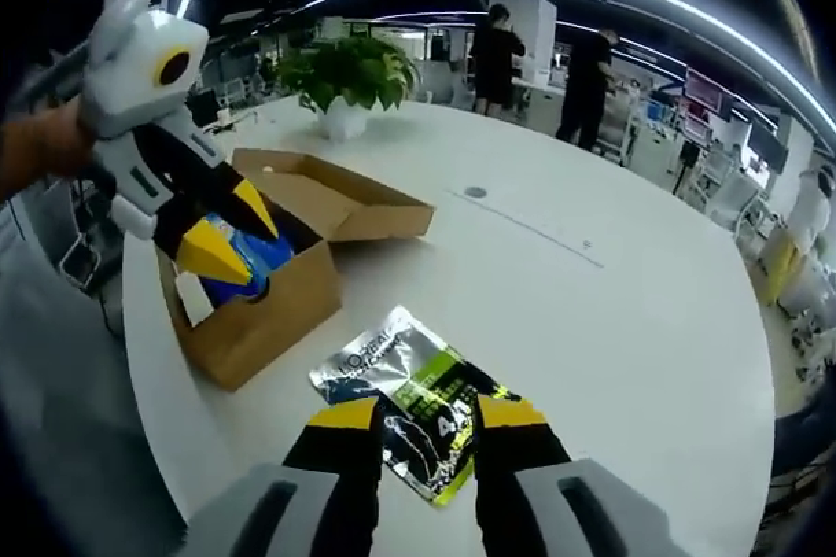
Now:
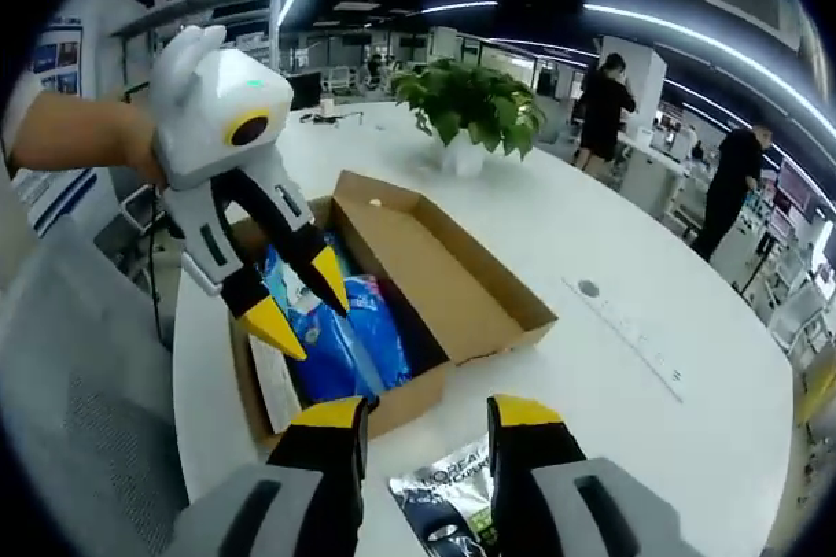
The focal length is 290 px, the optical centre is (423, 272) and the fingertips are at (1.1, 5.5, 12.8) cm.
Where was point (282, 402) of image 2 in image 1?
[199, 310]
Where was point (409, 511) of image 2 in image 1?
[335, 402]
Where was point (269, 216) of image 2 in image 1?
[188, 159]
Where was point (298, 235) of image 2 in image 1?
[216, 172]
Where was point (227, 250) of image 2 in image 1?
[157, 184]
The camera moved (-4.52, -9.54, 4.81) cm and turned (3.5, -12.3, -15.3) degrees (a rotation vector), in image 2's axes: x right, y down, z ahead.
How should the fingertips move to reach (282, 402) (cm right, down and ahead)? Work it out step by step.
Same point in image 1: (199, 310)
Lens distortion: too large to triangulate
Depth ≈ 18.7 cm
Right of the camera ≈ -10.9 cm
Down from the camera ≈ 10.0 cm
Offset = (right, down, depth) − fingertips = (-10.9, 10.0, 18.7) − (1.1, 5.5, 12.8) = (-12.0, 4.5, 5.9) cm
Is that point where the fingertips would close? no
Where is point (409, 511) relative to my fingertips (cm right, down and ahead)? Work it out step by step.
Same point in image 1: (335, 402)
Lens distortion: too large to triangulate
Depth ≈ 18.2 cm
Right of the camera ≈ -1.2 cm
Down from the camera ≈ 20.1 cm
Offset = (right, down, depth) − fingertips = (-1.2, 20.1, 18.2) − (1.1, 5.5, 12.8) = (-2.3, 14.6, 5.4) cm
Is that point where the fingertips would close? no
